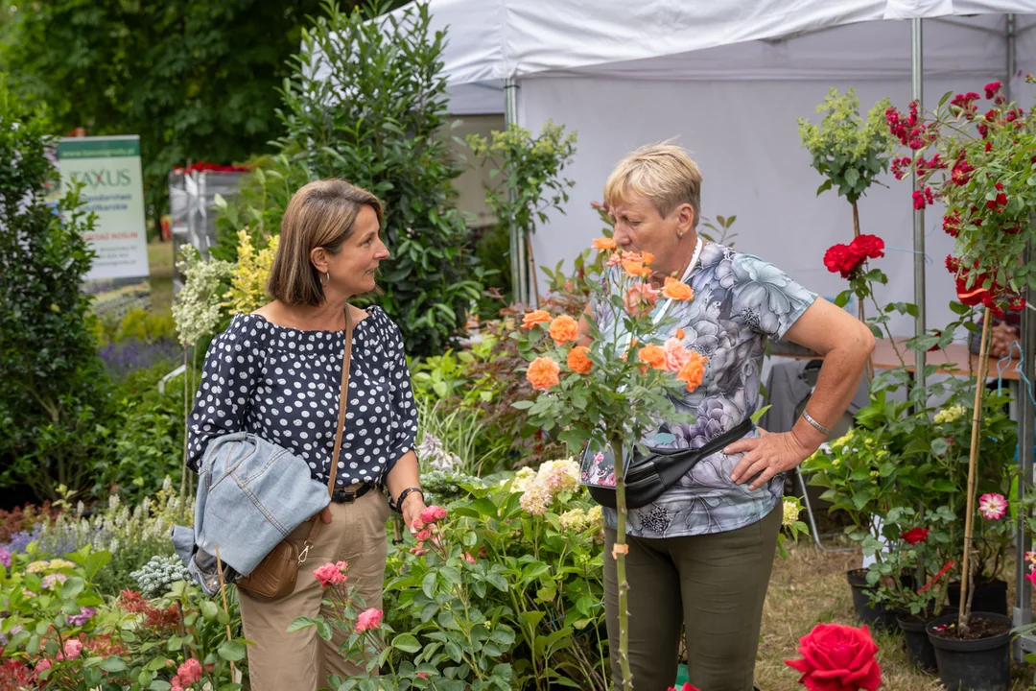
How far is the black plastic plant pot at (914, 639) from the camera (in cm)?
332.2
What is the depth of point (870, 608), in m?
3.664
